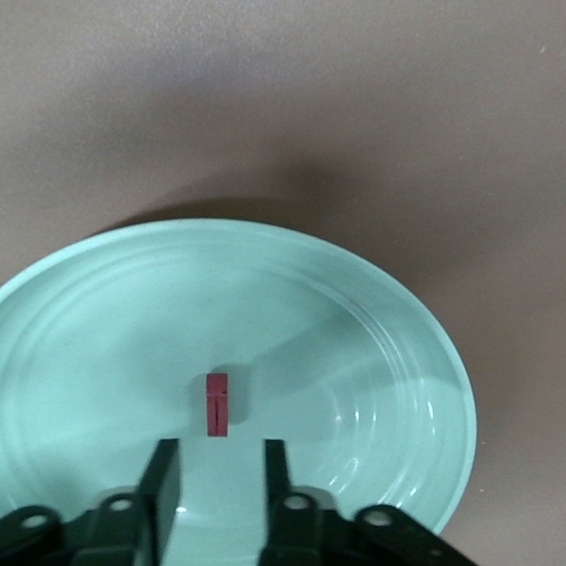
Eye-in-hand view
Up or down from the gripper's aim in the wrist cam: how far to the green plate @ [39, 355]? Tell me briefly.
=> It's 0.037 meters up.
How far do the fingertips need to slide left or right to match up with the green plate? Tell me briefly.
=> Roughly 0.067 meters to the left.
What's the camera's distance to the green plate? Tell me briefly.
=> Somewhere near 0.171 meters.
